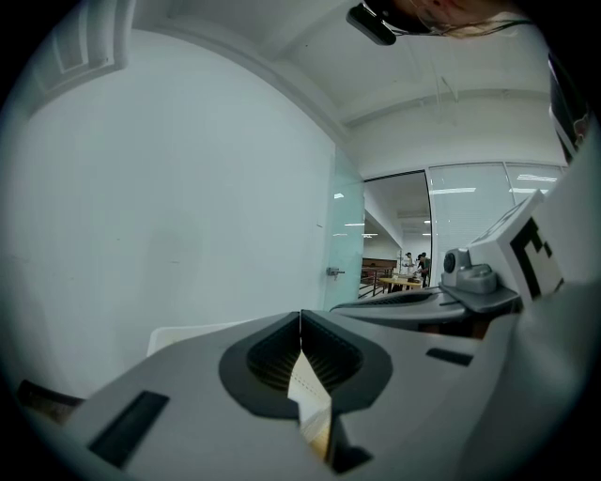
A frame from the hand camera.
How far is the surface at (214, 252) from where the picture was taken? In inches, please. 26.4
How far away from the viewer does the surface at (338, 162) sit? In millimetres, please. 1470
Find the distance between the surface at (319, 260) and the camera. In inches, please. 51.5
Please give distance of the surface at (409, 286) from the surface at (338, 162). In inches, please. 116.4
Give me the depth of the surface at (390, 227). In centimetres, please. 394.5
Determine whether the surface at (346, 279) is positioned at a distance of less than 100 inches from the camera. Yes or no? yes
